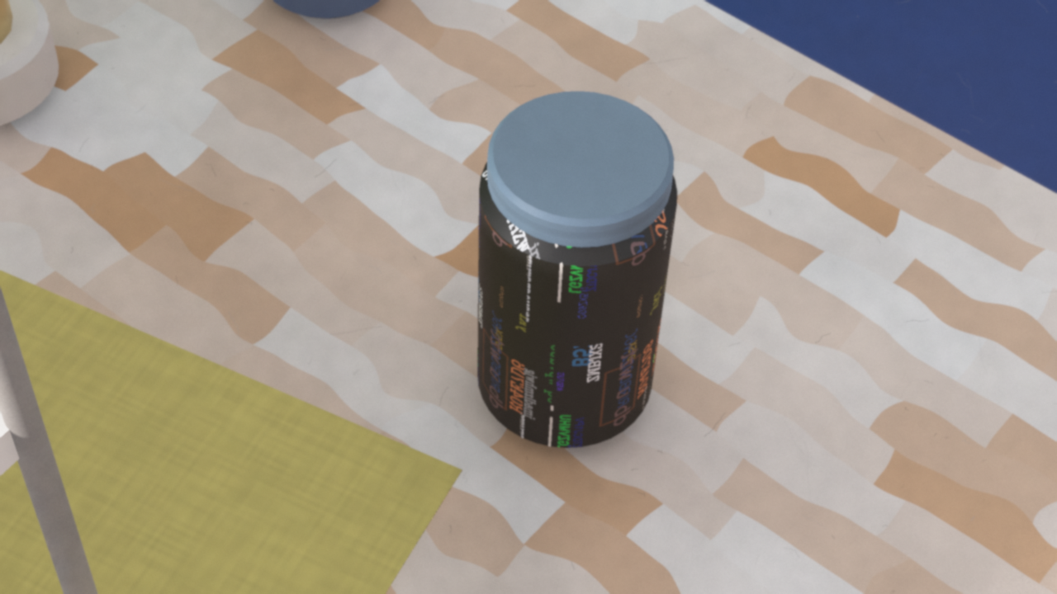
Q: how far away is the jar @ 572,266 from the camera in this shot
Answer in metres.
A: 0.640
Q: Tell me the distance from the camera to pixel 223,78. Answer in metres.
A: 0.867
Q: Which has the larger depth value, pixel 136,115 or pixel 617,321?
A: pixel 136,115
Q: Tell me how far into the scene pixel 603,110 sits, measured from the camera. Answer in metres.
A: 0.662
Q: Quick check: how far is the jar @ 572,266 from pixel 950,512? Answer in metres.
A: 0.200
Q: Find the distance between pixel 136,115 and pixel 617,321. Answer in metres.
A: 0.299
